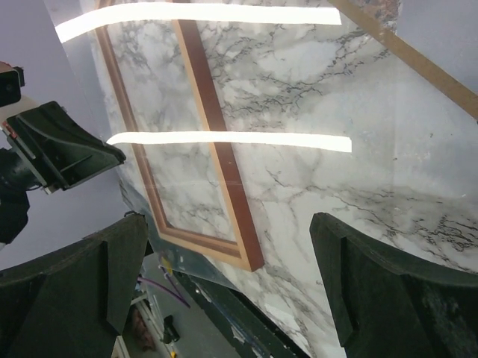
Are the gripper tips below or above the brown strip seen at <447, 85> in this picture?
below
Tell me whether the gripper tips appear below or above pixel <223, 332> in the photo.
above
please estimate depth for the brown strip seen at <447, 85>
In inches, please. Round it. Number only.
5
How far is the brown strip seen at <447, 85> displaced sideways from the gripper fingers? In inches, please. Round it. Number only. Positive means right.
4
